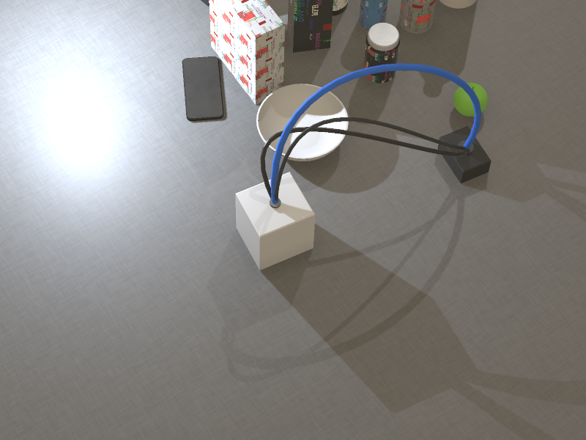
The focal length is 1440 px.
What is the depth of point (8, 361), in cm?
248.0
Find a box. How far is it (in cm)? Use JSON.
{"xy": [249, 44], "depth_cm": 264.8}
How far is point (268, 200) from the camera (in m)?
2.524
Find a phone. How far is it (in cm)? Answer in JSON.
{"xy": [202, 89], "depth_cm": 278.5}
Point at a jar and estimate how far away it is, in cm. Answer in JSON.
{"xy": [381, 50], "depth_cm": 272.6}
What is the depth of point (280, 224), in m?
2.498
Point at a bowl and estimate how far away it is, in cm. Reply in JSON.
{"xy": [284, 108], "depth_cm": 275.7}
